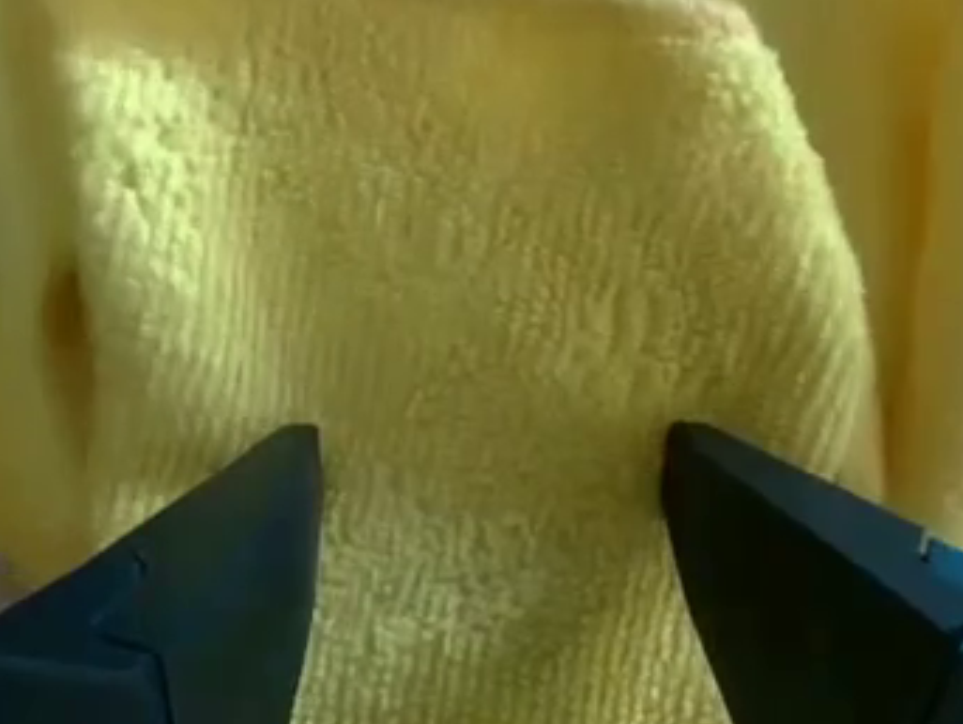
Query: Describe the move, relative to the hand, that would put the fingertips at the yellow towel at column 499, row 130. Measure in millimetres. Number only. Use signs: + is right and up and forward.
Result: (-1, +38, +9)
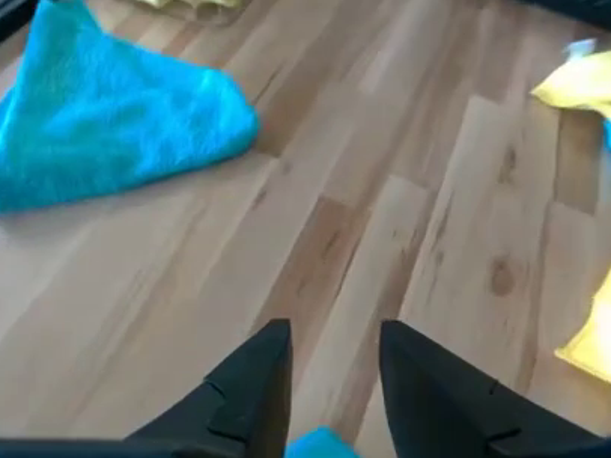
Query: Describe the move, relative to the hand, that would put the fingertips at the teal microfiber towel at column 118, row 118. Measure in millimetres. Number only. Use signs: + is right and up and forward.
Result: (-153, +30, +303)
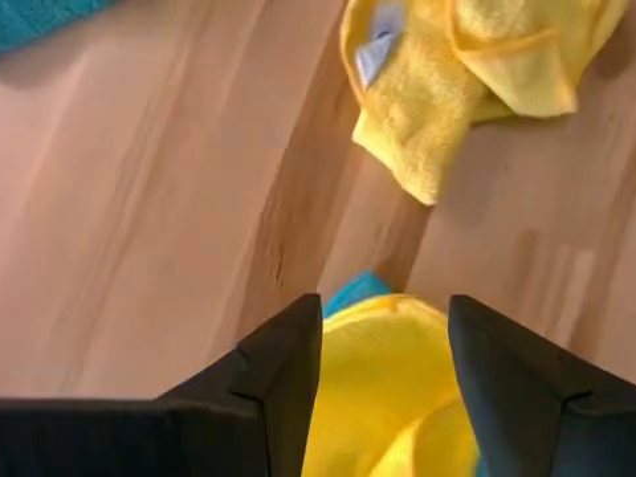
Query: Describe the move, relative to the hand, that would put the fingertips at the yellow towel at column 490, row 57. Measure in millimetres. Number only. Count right and up and forward as positive.
Result: (+56, +69, +127)
